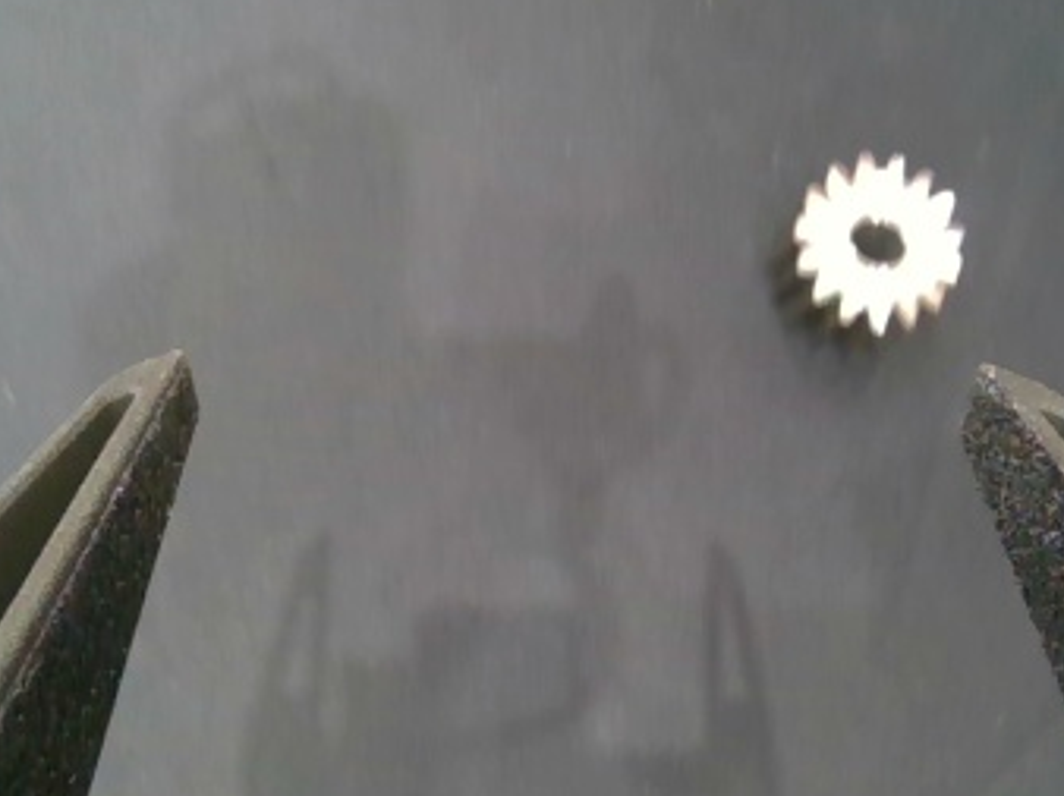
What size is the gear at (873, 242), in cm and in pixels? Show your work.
Actual size ≈ 4.2 cm
Edge pixels: (807, 201), (949, 289)
Size in pixels = sqrt((949 - 807)^2 + (289 - 201)^2) = 167 px
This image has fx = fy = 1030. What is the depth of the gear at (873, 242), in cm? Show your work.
Depth = focal length * actual size / size in pixels = 1030 * 4.2 / 167 = 25.9 cm
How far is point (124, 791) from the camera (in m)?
0.249
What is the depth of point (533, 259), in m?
0.276
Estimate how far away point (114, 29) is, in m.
0.280
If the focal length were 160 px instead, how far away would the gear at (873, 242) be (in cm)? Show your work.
Depth = focal length * actual size / size in pixels = 160 * 4.2 / 167 = 4.0 cm
